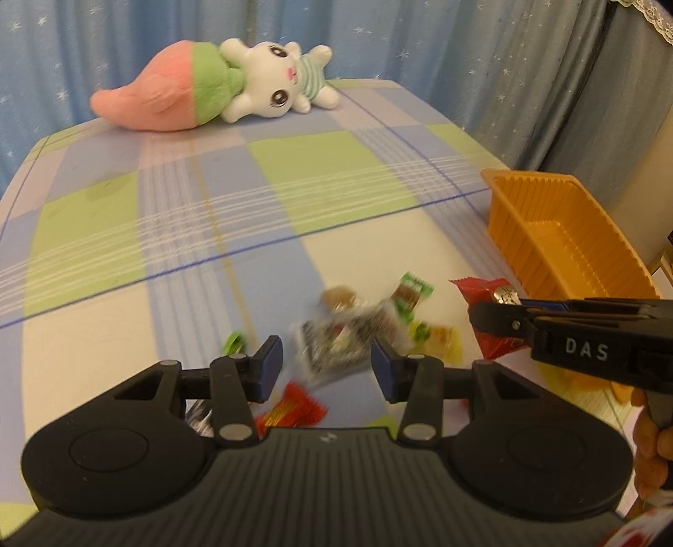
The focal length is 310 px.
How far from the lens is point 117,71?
43.1 centimetres

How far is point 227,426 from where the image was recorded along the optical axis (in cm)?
6.2

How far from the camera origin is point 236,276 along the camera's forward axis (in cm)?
25.9

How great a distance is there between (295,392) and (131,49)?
0.678 meters

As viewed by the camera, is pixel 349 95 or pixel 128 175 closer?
pixel 128 175

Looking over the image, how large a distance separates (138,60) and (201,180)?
0.423 metres

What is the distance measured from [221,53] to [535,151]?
4.173 ft

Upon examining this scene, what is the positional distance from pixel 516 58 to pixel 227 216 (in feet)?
3.845

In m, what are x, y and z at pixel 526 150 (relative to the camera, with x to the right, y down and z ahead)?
(0.858, -0.506, 1.096)

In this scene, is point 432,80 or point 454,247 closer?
point 454,247

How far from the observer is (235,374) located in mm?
88

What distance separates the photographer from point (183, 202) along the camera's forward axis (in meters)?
0.305

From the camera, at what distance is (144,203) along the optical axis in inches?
11.75

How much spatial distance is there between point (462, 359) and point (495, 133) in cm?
119.3

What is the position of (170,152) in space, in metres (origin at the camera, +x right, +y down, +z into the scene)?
(-0.209, -0.152, 0.360)

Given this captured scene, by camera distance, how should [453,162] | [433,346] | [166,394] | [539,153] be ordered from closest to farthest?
[166,394] < [433,346] < [453,162] < [539,153]

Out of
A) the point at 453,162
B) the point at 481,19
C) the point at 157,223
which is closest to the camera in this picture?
the point at 157,223

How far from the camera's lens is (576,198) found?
0.335 meters

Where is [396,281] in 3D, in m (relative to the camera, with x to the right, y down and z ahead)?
(0.060, 0.013, 0.274)

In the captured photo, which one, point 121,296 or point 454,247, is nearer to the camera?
point 121,296

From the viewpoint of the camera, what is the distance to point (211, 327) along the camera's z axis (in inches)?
8.93

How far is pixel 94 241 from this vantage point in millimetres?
259

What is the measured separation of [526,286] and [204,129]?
458mm
